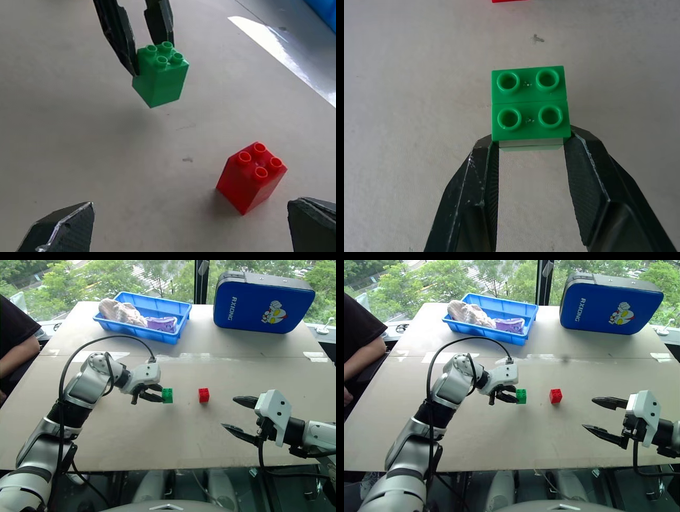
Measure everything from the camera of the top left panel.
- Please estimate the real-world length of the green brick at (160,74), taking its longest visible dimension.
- 4.9 cm
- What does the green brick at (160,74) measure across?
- 3.5 cm
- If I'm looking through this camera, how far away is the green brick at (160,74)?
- 23.4 cm
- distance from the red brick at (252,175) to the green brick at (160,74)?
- 9.7 cm
